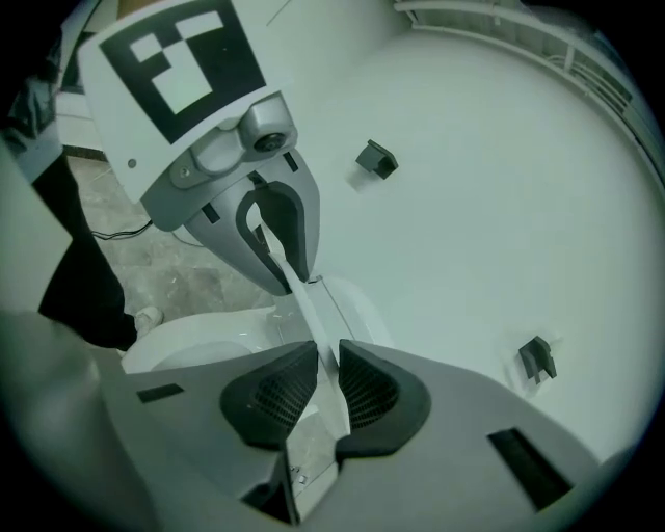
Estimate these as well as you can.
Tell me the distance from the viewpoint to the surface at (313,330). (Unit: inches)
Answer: 4.5
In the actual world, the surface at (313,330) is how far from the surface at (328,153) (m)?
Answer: 1.094
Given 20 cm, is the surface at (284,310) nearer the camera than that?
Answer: No
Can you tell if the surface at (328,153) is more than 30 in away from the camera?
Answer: Yes
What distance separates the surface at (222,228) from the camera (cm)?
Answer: 8.2
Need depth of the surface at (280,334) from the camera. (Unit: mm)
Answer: 481
